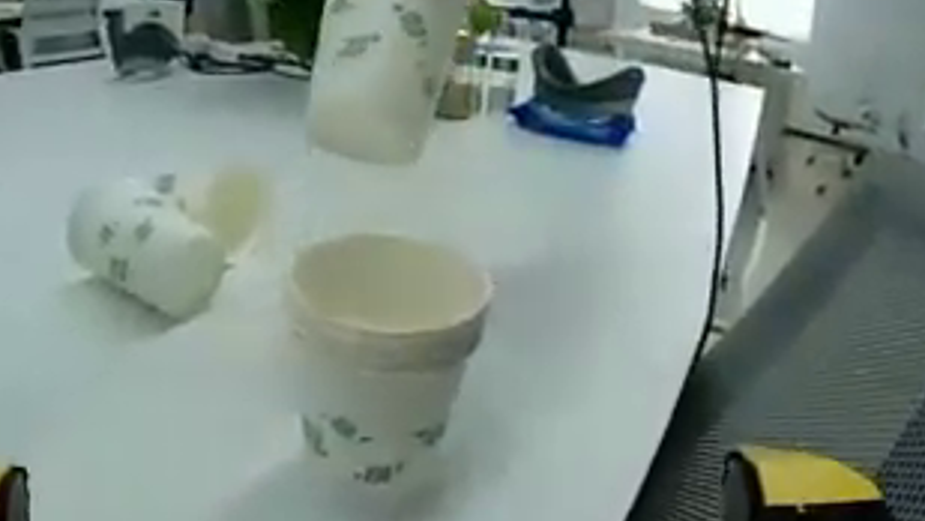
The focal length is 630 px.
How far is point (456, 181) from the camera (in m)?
0.651
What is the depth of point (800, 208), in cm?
296.5
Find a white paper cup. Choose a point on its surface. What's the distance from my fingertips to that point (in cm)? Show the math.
Where the fingertips would meet: pixel (361, 417), depth ≈ 12.4 cm
White paper cup: pixel (390, 22), depth ≈ 26.2 cm
Forward = object depth - fingertip depth = 26.2 - 12.4 = 13.8 cm
Right of the fingertips ≈ 1.0 cm
Down from the fingertips ≈ -11.4 cm
Distance = √(forward² + right² + down²) = √(13.8² + 1.0² + (-11.4)²) = 17.9 cm
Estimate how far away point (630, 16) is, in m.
4.809
